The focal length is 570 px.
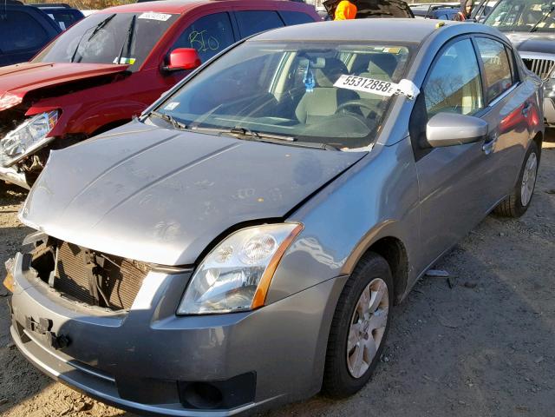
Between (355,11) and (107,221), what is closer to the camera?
(107,221)

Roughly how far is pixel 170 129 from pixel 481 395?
2170 millimetres

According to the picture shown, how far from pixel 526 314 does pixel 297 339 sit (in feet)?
6.16

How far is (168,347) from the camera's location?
208 cm

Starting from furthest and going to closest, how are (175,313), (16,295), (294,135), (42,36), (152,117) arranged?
(42,36)
(152,117)
(294,135)
(16,295)
(175,313)

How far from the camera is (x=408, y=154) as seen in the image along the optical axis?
9.45 ft

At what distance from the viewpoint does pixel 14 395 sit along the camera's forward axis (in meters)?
2.72

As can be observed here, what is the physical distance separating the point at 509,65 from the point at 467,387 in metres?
2.82

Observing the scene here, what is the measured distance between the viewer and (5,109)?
452 cm

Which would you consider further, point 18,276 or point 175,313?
point 18,276

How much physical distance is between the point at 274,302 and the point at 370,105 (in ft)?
4.56

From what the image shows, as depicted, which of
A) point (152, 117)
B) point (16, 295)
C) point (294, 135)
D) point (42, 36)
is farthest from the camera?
point (42, 36)

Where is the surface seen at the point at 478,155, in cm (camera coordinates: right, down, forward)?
(127, -33, 359)

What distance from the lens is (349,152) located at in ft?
9.04

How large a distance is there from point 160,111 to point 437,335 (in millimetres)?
2159

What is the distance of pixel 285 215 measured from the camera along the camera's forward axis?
2270 millimetres

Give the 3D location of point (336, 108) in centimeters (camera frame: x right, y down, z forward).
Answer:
(33, -56, 318)

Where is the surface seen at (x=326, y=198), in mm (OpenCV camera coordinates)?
(205, -42, 2379)

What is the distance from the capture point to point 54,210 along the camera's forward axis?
2.50 m

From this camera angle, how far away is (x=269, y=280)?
7.01ft

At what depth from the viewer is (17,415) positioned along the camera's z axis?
260 cm

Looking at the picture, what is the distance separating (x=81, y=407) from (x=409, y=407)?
5.02 ft
